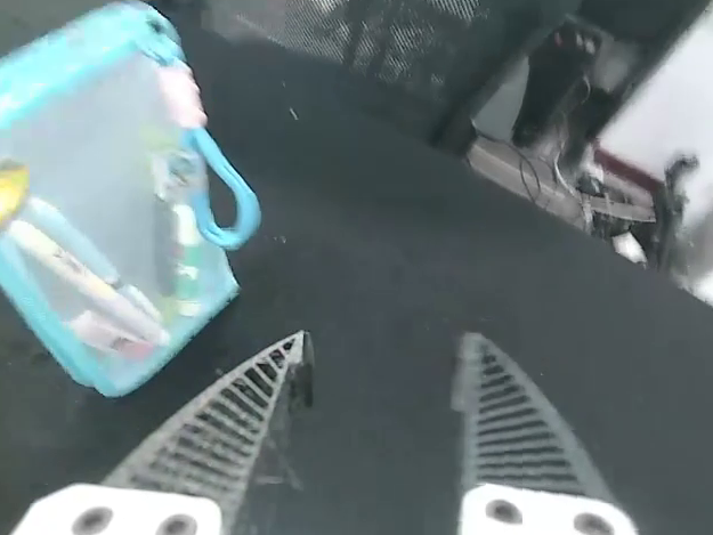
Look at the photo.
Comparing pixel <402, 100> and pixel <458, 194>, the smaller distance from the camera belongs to pixel <458, 194>.
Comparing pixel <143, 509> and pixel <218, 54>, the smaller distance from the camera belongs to pixel <143, 509>.
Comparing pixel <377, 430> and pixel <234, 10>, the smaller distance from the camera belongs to pixel <377, 430>.
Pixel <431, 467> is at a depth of 36 cm.
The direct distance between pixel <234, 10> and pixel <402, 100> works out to 21 cm.
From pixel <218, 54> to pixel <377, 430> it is 41 cm.
